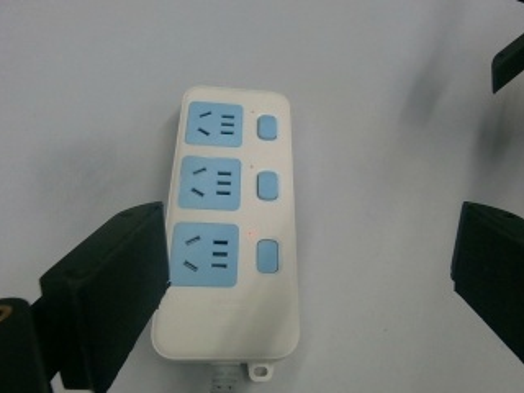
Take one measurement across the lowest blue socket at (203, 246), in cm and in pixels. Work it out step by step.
Actual span ≈ 3.3 cm
Opposite edges: (203, 223), (203, 285)
Span in the image = 285 - 223 = 62 px
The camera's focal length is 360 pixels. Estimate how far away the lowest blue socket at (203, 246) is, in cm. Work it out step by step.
Distance from the camera = focal length × actual span / span in the image = 360 × 3.3 / 62 = 19.2 cm
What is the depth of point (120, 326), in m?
0.074
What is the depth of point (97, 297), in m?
0.066
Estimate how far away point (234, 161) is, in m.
0.209
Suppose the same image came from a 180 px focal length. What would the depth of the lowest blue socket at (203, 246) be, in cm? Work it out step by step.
Distance from the camera = focal length × actual span / span in the image = 180 × 3.3 / 62 = 9.6 cm
